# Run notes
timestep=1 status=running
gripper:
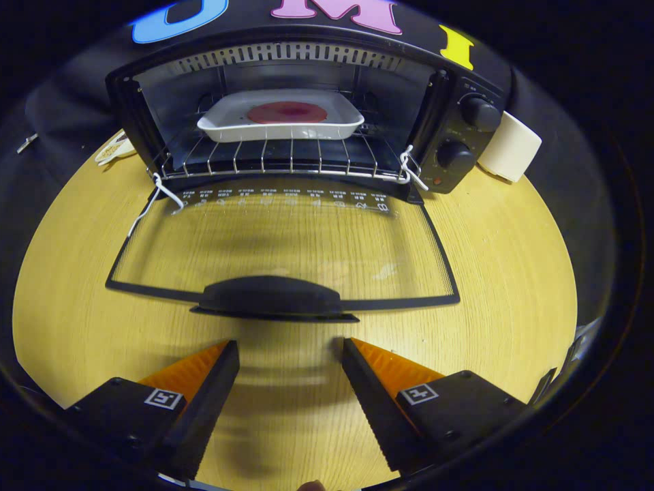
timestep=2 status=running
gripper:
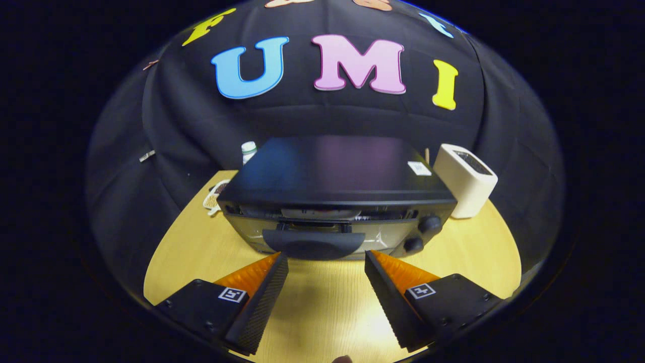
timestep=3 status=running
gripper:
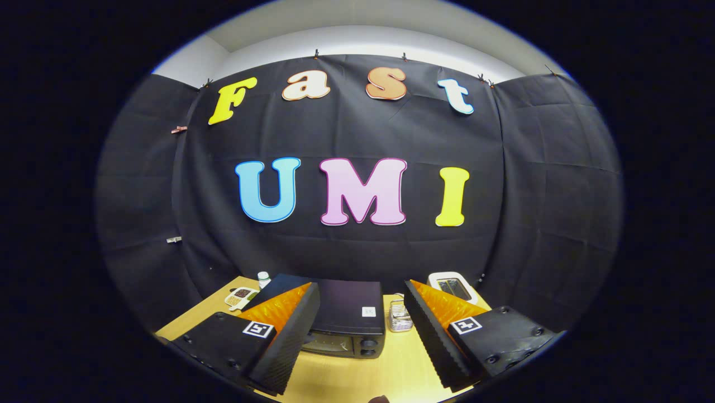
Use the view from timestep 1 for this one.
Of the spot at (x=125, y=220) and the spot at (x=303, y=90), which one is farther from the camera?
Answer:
Checking the spot at (x=303, y=90) against the spot at (x=125, y=220), the farther from the camera turns out to be the spot at (x=303, y=90).
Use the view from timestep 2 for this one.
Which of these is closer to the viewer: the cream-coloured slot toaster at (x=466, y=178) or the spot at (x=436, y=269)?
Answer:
From the camera's viewpoint, the closer of the cream-coloured slot toaster at (x=466, y=178) and the spot at (x=436, y=269) is the spot at (x=436, y=269).
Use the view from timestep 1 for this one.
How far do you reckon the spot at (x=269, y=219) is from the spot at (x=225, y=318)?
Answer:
A string stretched from the spot at (x=269, y=219) to the spot at (x=225, y=318) would measure 11.5 cm.
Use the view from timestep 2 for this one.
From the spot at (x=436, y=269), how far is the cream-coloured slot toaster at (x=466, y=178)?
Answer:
The estimated distance from the cream-coloured slot toaster at (x=466, y=178) to the spot at (x=436, y=269) is 26.0 cm.
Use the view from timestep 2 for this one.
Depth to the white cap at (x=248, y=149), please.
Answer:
The white cap at (x=248, y=149) lies at roughly 53.2 cm from the camera.
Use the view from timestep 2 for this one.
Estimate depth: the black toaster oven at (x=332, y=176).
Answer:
The distance from the camera to the black toaster oven at (x=332, y=176) is 21.6 cm.
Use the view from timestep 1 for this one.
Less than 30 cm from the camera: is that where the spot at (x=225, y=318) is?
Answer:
yes
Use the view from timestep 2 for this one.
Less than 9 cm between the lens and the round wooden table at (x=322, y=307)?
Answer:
no
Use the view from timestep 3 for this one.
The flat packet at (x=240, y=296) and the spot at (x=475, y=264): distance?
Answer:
The direct distance between the flat packet at (x=240, y=296) and the spot at (x=475, y=264) works out to 120.7 cm.
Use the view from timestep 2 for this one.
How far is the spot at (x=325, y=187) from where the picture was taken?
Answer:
The camera's distance to the spot at (x=325, y=187) comes out to 19.8 cm.
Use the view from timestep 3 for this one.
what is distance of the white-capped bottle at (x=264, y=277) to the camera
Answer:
The camera is separated from the white-capped bottle at (x=264, y=277) by 53.7 cm.
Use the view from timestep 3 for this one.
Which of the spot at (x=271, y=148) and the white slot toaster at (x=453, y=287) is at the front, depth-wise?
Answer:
Weighing the spot at (x=271, y=148) against the white slot toaster at (x=453, y=287) for camera distance, the nearer is the white slot toaster at (x=453, y=287).
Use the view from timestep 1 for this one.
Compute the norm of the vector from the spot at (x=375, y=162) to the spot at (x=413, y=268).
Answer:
The straight-line distance between the spot at (x=375, y=162) and the spot at (x=413, y=268) is 11.5 cm.
